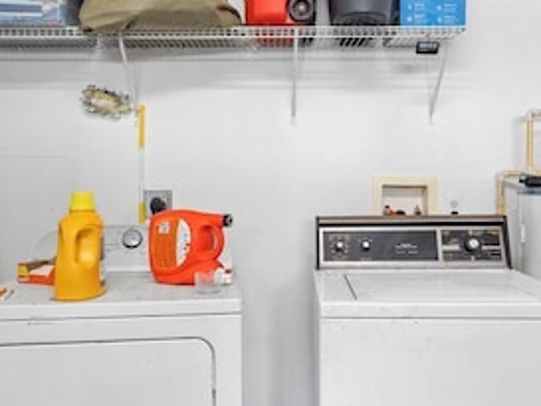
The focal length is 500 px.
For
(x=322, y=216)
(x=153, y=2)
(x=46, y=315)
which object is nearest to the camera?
(x=46, y=315)

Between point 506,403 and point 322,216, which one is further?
point 322,216

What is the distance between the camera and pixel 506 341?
1.23 meters

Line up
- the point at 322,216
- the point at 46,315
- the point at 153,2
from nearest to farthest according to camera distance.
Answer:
the point at 46,315
the point at 153,2
the point at 322,216

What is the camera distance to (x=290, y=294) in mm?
2148

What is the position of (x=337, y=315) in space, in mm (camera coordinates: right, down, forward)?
(165, 276, 1245)

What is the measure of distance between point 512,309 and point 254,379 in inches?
48.6

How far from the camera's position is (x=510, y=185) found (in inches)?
80.8

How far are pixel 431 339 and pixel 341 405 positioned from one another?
0.27m

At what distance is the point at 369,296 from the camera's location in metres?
1.31

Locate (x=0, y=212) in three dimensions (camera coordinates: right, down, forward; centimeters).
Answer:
(-114, 4, 211)

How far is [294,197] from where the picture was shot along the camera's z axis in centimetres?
213

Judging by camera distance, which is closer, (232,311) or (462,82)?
(232,311)

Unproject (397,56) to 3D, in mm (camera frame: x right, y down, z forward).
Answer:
(531, -622, 2090)

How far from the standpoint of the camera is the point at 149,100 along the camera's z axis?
208 centimetres

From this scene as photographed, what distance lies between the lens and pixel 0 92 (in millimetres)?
2059

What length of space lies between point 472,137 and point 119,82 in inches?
59.4

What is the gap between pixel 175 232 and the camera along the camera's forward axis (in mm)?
1462

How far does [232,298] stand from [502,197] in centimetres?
138

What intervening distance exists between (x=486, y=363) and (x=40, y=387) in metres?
1.08

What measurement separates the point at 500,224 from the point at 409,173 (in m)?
0.44

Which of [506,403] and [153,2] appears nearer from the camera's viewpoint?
[506,403]

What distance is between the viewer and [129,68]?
6.77 feet
